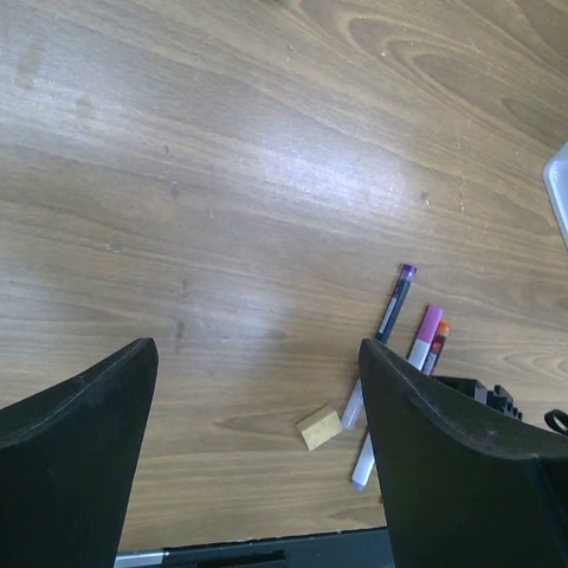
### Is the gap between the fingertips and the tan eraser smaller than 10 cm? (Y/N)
N.

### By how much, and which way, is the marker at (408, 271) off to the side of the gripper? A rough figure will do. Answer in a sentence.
It's 11 cm to the right.

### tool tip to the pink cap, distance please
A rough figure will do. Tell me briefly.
About 27 cm from the pink cap.

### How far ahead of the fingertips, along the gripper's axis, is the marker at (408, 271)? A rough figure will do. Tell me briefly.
Approximately 16 cm.

